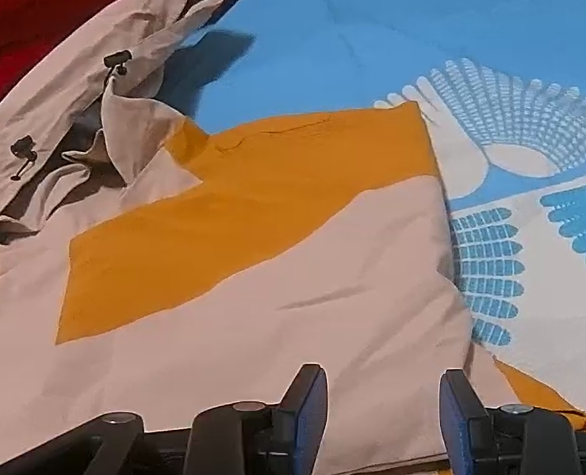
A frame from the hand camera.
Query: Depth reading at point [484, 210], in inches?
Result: Point [484, 210] sits about 14.8 inches away.
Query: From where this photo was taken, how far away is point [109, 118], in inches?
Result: 17.2 inches from the camera.
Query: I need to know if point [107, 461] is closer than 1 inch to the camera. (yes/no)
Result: no
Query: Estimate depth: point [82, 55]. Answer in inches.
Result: Point [82, 55] sits about 21.9 inches away.
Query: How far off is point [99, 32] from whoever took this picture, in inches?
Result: The depth is 22.5 inches.
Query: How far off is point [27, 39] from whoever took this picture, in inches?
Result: Estimated at 27.4 inches.
